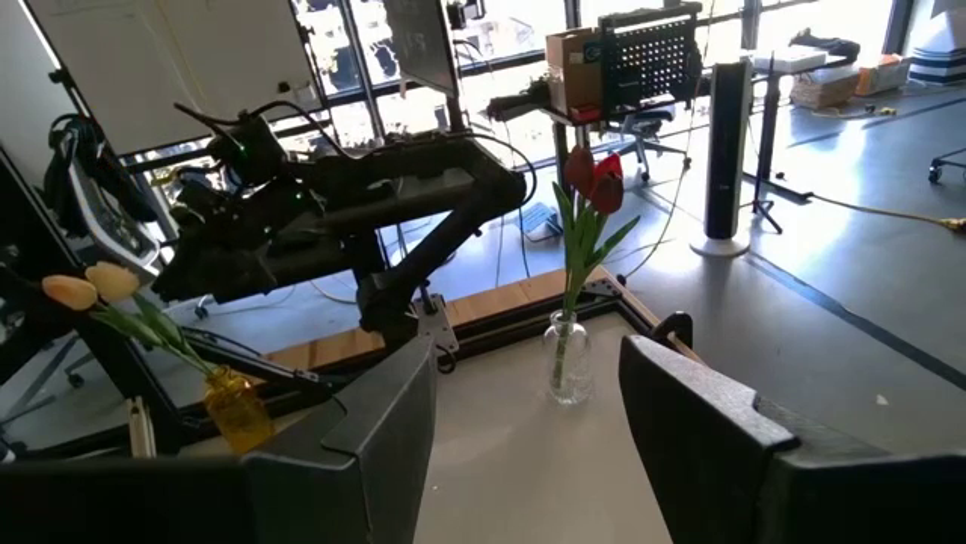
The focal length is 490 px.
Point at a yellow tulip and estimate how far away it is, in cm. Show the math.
Location: (115, 281)
Endpoints: (99, 261), (127, 297)
Size in the image = sqrt((127 - 99)^2 + (297 - 261)^2) = 46 px
Physical size: about 4.8 cm
Distance = focal length * physical size / size in the image = 490 * 4.8 / 46 = 51.1 cm
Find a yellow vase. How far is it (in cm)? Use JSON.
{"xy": [233, 402], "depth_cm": 67.1}
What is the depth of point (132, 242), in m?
2.392
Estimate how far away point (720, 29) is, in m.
3.675
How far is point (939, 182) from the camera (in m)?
2.804
